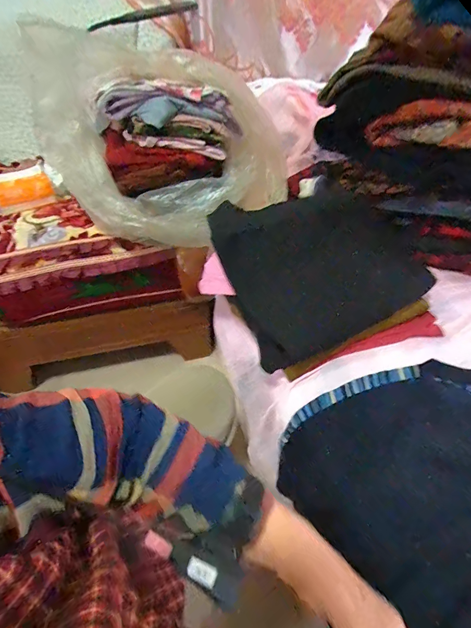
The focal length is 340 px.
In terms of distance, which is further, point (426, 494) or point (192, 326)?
point (192, 326)

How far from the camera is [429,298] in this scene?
66.4 cm

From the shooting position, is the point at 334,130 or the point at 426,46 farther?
the point at 334,130

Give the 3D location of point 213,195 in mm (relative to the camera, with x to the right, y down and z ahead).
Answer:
(-45, -246, 714)

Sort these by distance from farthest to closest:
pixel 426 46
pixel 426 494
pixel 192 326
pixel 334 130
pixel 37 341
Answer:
pixel 192 326 > pixel 37 341 > pixel 334 130 > pixel 426 46 > pixel 426 494

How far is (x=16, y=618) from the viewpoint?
0.574 ft

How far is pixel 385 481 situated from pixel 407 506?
37 millimetres

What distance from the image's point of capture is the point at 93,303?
0.818 metres

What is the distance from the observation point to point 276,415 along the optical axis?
580 mm

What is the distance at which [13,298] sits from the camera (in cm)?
74.4

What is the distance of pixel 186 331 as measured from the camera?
1019 millimetres

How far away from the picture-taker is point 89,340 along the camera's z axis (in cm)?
92.1

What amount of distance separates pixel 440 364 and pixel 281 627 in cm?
61.6

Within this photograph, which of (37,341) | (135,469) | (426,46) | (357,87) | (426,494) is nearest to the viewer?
(135,469)

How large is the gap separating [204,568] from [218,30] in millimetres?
1268

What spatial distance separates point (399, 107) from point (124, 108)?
1.624 ft

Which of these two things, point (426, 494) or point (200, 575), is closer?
point (200, 575)

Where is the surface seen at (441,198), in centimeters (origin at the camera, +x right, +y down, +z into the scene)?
(38.8, -21.7, 64.7)

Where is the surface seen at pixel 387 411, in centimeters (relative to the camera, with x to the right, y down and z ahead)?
(22.7, 14.5, 51.3)

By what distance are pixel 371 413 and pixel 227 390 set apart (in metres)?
0.227

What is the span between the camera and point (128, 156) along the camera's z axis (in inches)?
26.23

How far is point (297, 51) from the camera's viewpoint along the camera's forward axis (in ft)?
3.577

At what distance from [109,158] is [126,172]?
0.203 ft
